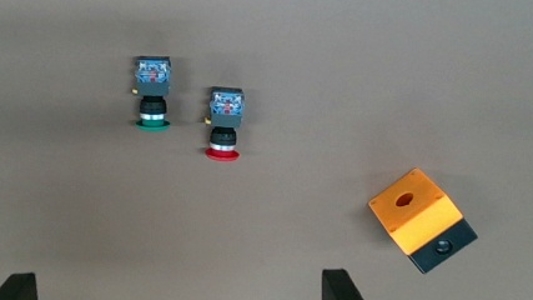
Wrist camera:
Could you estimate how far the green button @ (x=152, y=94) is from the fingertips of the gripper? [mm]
Close to 362 millimetres.
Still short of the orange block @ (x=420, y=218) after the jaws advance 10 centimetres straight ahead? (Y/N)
Y
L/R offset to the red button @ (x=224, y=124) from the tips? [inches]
Roughly 1.0 inches to the right.
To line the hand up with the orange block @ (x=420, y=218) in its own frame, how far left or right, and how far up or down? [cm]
It's 23.0 centimetres to the right and 9.9 centimetres down.
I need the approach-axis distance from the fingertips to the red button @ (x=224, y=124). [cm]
36.0 centimetres ahead.
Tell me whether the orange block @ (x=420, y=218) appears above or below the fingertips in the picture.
In the picture, the orange block @ (x=420, y=218) is above the fingertips.
